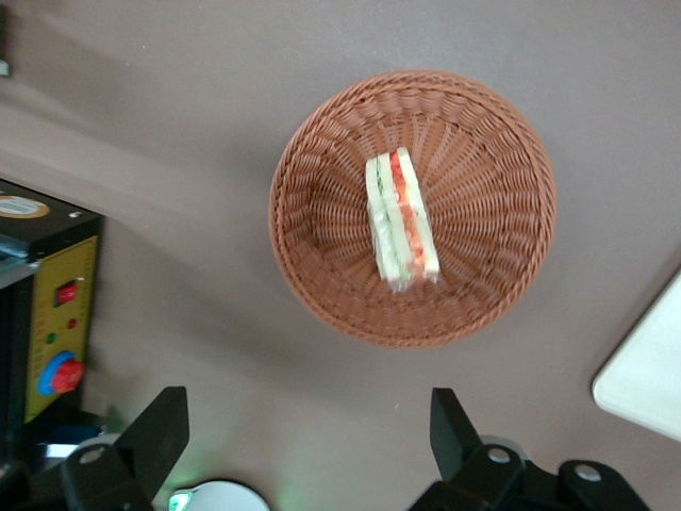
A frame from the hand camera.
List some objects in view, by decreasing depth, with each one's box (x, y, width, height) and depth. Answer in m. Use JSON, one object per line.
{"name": "white tray", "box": [593, 271, 88, 171], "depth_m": 0.521}
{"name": "brown wicker basket", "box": [269, 71, 286, 277], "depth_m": 0.445}
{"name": "yellow black control box", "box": [0, 180, 102, 278], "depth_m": 0.434}
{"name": "wrapped sandwich", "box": [365, 147, 74, 145], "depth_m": 0.366}

